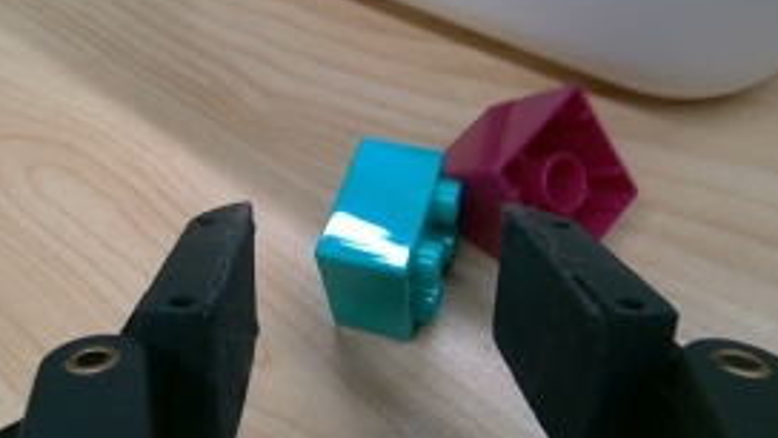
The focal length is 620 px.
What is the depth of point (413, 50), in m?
0.196
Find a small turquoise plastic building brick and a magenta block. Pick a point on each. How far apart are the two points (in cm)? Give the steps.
Small turquoise plastic building brick: pixel (384, 247), depth ≈ 12.1 cm
Magenta block: pixel (533, 156), depth ≈ 14.0 cm
Difference in the image plane ≈ 4.1 cm
Depth difference = 14.0 − 12.1 = 1.9 cm
Distance = √(difference in the image plane² + depth difference²) = √(4.1² + 1.9²) = 4.5 cm
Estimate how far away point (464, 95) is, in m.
0.182
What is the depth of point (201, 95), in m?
0.199
